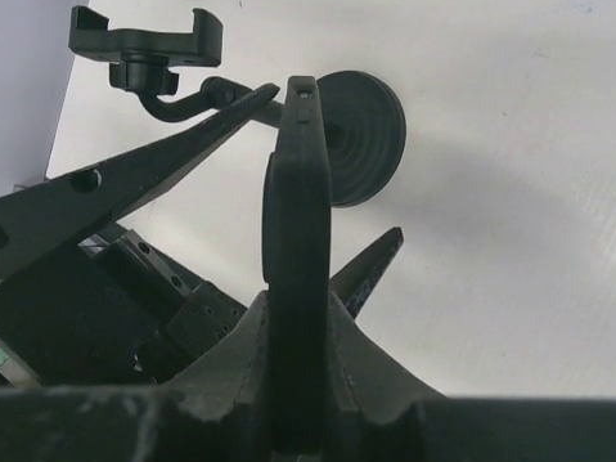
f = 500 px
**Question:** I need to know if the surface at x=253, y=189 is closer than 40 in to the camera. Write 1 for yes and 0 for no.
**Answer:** 1

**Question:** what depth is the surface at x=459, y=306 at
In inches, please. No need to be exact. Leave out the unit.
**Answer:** 14

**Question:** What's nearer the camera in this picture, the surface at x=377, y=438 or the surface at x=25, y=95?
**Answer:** surface at x=377, y=438

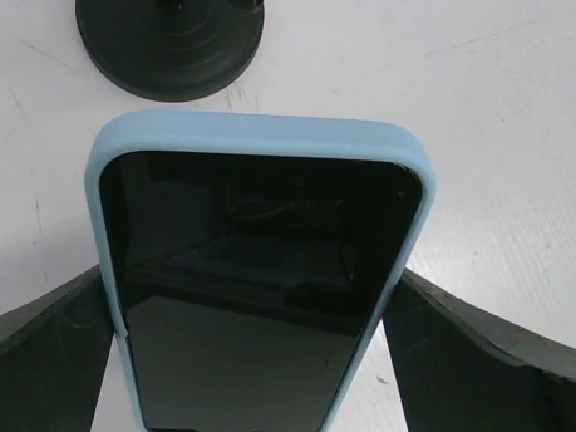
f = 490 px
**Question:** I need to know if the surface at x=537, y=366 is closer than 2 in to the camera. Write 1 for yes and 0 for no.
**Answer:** 0

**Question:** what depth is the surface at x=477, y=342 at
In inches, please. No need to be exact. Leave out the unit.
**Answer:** 3

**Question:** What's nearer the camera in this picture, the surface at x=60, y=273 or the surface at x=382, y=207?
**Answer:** surface at x=382, y=207

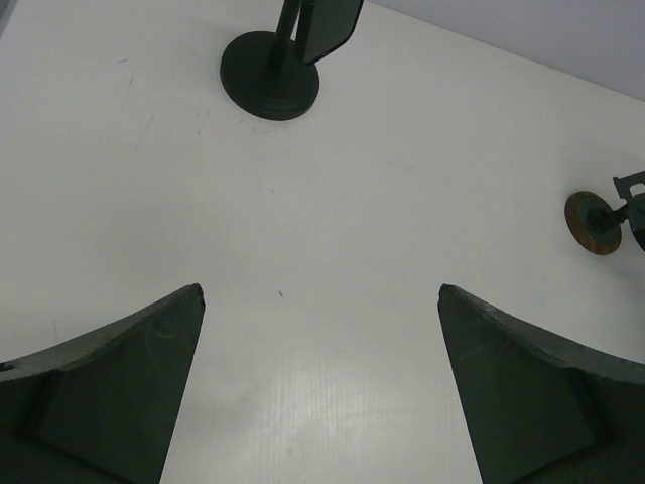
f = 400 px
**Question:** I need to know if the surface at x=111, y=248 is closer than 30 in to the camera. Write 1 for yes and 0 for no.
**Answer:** 1

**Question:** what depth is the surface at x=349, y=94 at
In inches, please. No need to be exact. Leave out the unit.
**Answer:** 19

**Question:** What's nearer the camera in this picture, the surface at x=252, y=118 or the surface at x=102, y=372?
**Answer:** surface at x=102, y=372

